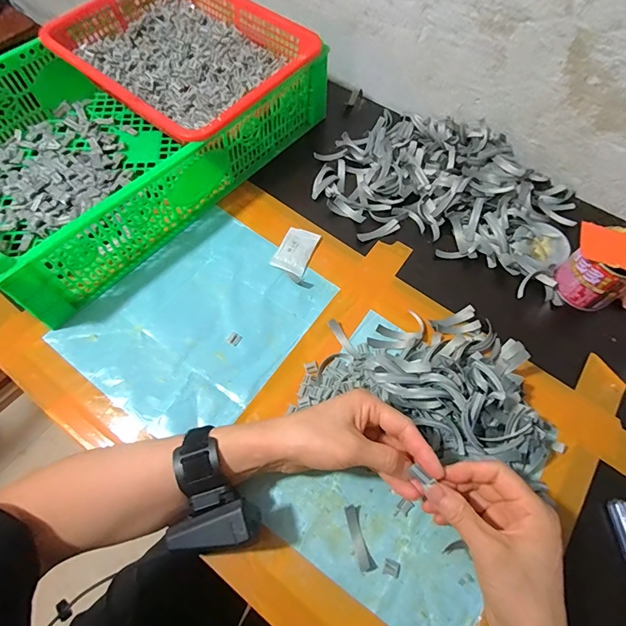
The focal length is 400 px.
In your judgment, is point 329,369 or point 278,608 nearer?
point 278,608

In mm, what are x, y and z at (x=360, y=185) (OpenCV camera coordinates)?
(63, -169, 527)

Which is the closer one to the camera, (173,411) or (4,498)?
(4,498)

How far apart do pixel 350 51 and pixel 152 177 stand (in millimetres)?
375

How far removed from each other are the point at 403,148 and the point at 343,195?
0.382ft

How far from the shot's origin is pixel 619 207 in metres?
0.516

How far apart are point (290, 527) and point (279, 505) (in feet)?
0.065

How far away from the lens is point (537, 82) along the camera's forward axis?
1.543ft

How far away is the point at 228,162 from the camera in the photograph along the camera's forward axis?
0.499 m

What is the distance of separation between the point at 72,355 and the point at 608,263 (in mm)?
556

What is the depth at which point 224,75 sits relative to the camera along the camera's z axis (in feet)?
1.754

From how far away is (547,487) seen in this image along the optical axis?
0.367 metres

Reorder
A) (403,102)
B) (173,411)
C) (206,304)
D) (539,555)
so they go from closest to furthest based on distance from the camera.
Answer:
(539,555), (173,411), (206,304), (403,102)

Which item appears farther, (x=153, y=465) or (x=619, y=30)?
(x=619, y=30)

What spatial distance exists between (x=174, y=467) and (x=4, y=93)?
20.48 inches

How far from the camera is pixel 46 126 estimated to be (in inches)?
21.19

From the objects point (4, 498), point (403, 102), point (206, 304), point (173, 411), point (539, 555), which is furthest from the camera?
point (403, 102)

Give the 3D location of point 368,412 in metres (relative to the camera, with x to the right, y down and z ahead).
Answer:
(0.046, 0.081, 0.326)

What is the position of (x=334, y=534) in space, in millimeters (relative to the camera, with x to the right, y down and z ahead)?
(19, 194, 348)

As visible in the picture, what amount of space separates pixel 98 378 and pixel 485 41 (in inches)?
22.62

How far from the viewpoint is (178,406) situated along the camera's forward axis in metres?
0.391

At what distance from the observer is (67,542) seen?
305mm

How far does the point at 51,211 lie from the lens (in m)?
0.471
